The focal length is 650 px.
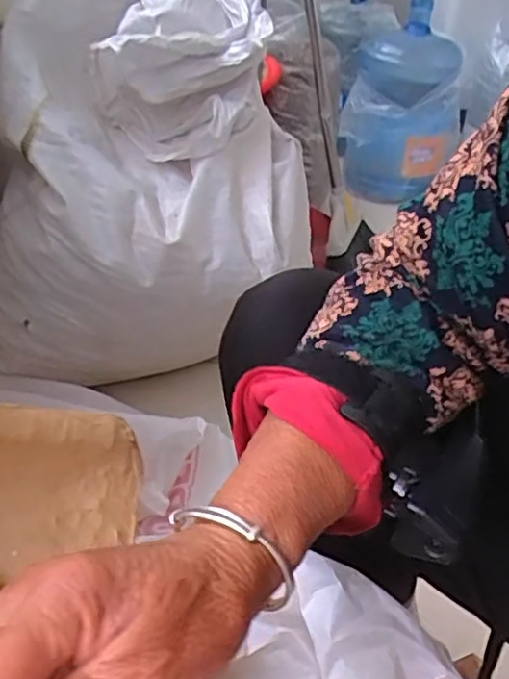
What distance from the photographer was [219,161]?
0.873 m

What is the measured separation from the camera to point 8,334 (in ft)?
2.933

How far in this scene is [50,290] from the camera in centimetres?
84.1

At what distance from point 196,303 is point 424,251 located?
1.853ft

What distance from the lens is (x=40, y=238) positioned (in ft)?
2.695

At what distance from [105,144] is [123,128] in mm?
114

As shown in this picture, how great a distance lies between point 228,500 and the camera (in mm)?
275

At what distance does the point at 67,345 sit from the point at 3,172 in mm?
327

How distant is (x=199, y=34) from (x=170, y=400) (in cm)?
53.1

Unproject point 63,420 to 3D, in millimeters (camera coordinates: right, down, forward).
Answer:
(-137, 59, 471)

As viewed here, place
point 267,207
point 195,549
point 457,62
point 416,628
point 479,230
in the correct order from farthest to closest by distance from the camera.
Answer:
1. point 457,62
2. point 267,207
3. point 416,628
4. point 479,230
5. point 195,549

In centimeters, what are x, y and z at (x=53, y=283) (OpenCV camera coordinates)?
(-25.4, -7.1, 83.3)

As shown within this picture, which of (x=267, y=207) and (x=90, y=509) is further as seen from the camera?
(x=267, y=207)

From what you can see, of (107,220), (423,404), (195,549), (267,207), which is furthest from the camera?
(267,207)

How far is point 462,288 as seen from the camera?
29.4cm

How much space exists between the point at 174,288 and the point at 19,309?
0.218m

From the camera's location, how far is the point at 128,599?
0.701ft

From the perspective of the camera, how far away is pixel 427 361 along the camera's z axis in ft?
1.059

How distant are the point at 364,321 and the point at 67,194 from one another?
1.883 feet

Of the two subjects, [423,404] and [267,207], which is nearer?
[423,404]

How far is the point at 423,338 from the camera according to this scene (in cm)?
31.6

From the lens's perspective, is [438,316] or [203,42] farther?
[203,42]

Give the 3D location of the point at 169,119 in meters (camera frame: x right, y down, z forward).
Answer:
(-0.121, -0.316, 0.948)
